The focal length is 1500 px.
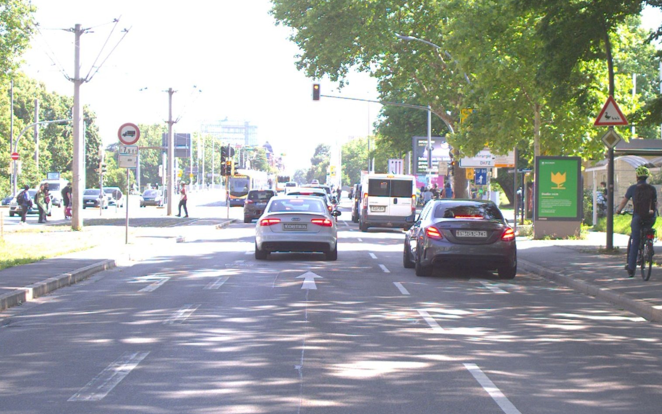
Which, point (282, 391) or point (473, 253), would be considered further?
point (473, 253)

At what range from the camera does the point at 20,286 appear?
22.6 meters

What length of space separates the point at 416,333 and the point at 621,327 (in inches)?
122

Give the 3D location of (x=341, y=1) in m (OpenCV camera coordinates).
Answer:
(0.47, -8.98, 65.68)

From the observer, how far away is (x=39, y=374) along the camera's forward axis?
1235cm

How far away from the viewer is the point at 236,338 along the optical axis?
15.6 m

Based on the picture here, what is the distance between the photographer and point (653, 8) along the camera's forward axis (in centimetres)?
3887

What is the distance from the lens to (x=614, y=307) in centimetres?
2137

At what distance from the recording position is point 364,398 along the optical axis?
1116 centimetres

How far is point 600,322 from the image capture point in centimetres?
1882

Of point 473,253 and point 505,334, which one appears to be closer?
point 505,334

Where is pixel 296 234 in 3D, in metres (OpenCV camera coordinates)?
(-0.72, 0.58, 31.65)

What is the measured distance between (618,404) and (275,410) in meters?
2.72

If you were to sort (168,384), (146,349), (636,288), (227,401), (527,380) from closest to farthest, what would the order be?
(227,401) → (168,384) → (527,380) → (146,349) → (636,288)

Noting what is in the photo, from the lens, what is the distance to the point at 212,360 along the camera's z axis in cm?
1357

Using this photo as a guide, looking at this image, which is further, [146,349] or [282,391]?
[146,349]

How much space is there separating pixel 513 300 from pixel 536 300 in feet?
1.13

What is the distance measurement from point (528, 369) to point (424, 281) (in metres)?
12.7

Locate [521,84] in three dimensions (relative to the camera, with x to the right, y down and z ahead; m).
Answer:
(6.07, -3.88, 47.65)

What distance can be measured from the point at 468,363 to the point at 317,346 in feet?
6.08

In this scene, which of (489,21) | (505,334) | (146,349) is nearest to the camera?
(146,349)

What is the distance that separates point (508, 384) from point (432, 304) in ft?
28.1

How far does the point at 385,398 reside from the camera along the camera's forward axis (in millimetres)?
11264
